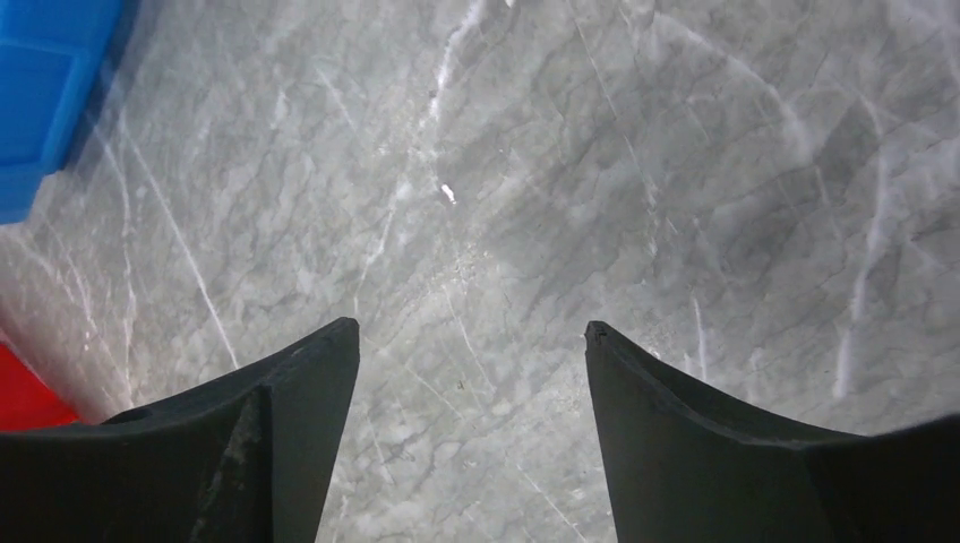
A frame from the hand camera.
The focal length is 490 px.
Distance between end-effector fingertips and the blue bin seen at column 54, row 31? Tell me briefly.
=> roughly 20.4 cm
